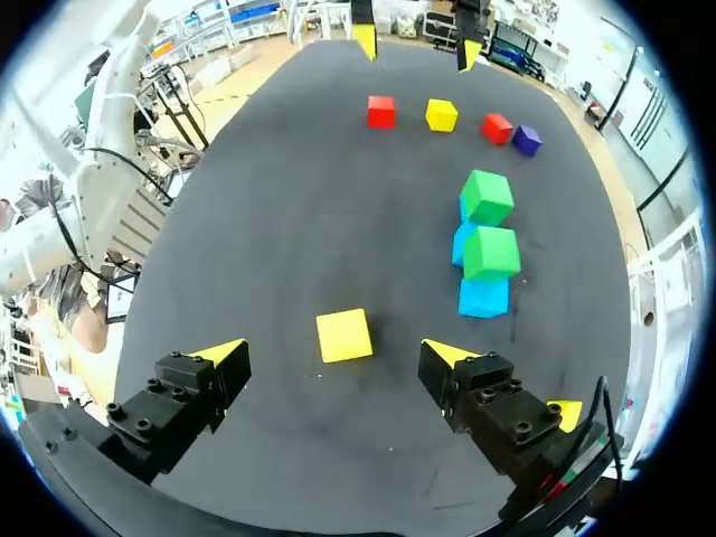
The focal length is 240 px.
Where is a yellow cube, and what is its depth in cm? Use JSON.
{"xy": [344, 336], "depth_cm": 14.0}
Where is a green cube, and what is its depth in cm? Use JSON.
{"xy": [490, 246], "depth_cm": 12.5}
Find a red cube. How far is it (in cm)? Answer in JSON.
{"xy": [382, 106], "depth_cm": 22.3}
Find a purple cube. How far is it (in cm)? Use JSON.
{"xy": [526, 140], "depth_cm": 21.2}
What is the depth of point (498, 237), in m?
0.126
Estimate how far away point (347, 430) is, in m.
0.142
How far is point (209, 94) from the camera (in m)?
1.833
